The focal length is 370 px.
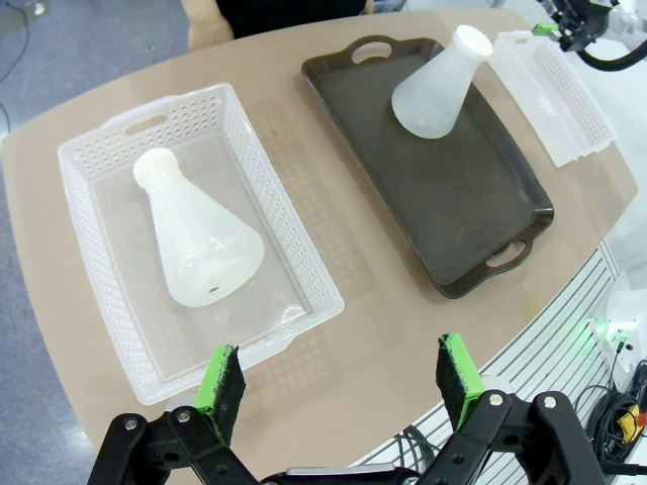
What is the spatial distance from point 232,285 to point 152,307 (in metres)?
0.100

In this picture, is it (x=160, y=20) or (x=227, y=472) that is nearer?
(x=227, y=472)

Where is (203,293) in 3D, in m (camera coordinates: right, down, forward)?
(-0.112, 0.043, 0.328)

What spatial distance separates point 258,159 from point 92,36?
69.97 inches

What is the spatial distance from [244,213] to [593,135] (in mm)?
761

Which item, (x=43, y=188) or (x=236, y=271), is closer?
(x=236, y=271)

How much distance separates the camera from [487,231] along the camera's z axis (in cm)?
50.0

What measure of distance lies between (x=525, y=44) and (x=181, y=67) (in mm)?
706

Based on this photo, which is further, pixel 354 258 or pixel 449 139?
pixel 449 139

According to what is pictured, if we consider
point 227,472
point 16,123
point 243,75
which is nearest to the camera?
point 227,472

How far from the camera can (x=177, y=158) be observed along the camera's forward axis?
42.1 centimetres

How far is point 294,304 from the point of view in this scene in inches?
16.09

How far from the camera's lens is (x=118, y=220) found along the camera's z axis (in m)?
0.383

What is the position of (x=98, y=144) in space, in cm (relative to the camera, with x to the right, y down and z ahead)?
(-25.1, -11.4, 34.5)

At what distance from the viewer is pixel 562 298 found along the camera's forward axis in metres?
0.675

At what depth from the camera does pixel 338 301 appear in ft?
1.135

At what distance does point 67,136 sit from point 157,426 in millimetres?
462

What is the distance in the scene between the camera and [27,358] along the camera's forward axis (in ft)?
3.119

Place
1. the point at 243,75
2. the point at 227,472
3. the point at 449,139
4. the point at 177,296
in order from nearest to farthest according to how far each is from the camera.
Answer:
1. the point at 227,472
2. the point at 177,296
3. the point at 243,75
4. the point at 449,139

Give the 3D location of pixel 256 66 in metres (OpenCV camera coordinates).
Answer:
(-0.099, -0.266, 0.488)

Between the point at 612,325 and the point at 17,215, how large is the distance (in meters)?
1.159

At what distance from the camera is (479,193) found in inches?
20.29

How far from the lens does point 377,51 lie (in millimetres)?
544
